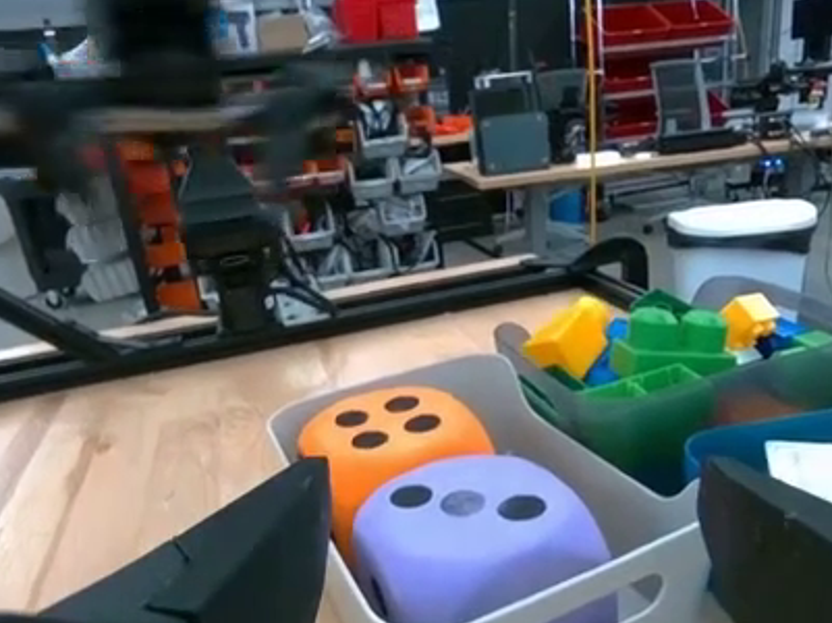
> My hand camera: how far up or down to the purple die at column 478, row 532 from my aim in cm? No need to be exact.
8 down
> Is the separation between the orange die at column 395, row 428 and the tool tip below 10 centimeters? True or false?
false
> How far ahead of your fingertips is the purple die at column 478, row 532, counting only the way the gripper faces in cm? No need to be exact.
10
